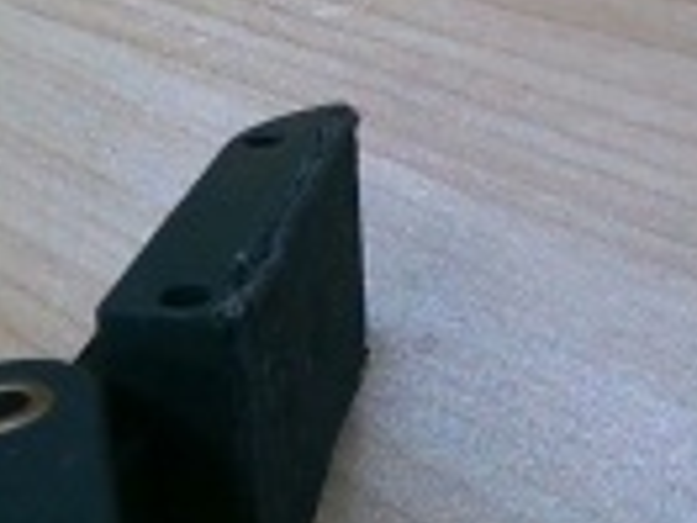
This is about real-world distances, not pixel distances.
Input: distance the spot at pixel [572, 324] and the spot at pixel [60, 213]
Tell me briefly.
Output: About 5.2 cm, straight-line.
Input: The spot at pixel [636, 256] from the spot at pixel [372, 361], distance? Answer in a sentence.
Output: They're about 2.8 cm apart.
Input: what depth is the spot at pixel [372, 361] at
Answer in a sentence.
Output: It's about 11.0 cm away.
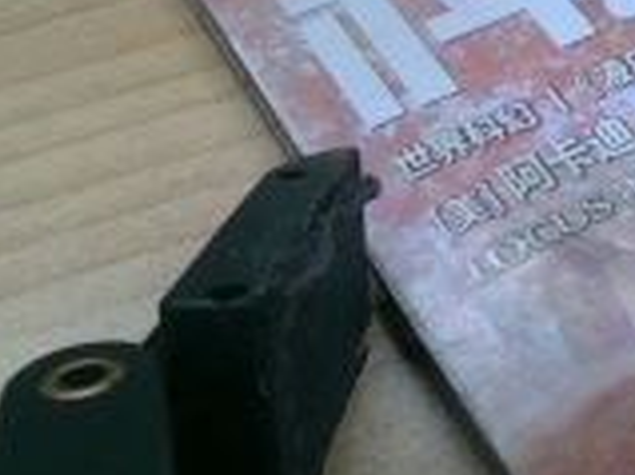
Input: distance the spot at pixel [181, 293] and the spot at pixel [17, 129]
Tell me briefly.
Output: About 6.8 cm, straight-line.
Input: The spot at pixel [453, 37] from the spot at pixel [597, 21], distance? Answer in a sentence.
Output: They're about 2.2 cm apart.
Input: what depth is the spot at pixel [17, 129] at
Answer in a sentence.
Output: It's about 13.0 cm away.
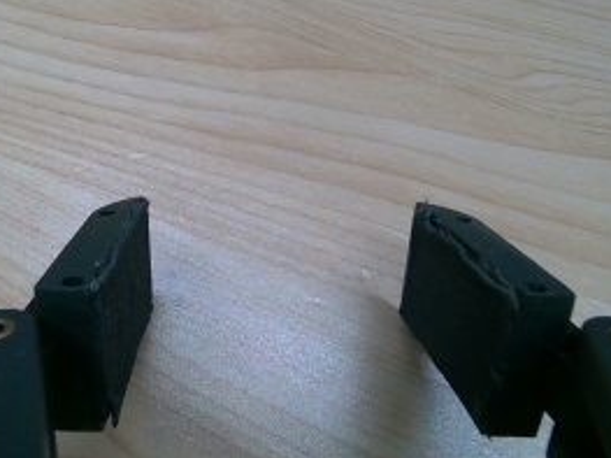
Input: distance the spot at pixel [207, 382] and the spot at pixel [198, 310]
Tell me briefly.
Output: About 1.6 cm, straight-line.
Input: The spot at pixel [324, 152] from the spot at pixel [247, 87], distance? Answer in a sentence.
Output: They're about 3.3 cm apart.
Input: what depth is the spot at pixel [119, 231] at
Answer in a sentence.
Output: It's about 7.7 cm away.
